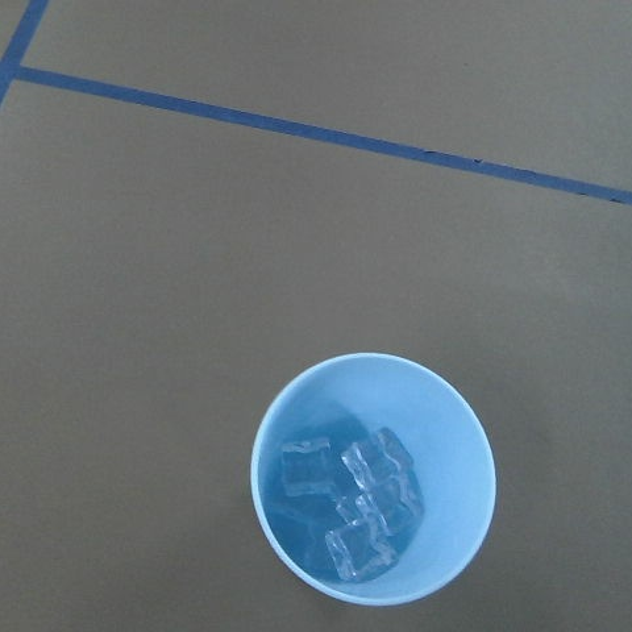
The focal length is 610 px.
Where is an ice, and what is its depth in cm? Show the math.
Location: (360, 549)
Endpoints: (334, 561), (385, 540)
Size in pixels = √((385 − 334)² + (561 − 540)²) = 55 px
True size ≈ 2.1 cm
Depth = focal length × true size ÷ size in pixels = 610 × 2.1 ÷ 55 = 23.3 cm
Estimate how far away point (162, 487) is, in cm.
25.4
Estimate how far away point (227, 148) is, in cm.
33.1
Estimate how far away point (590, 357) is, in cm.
31.7
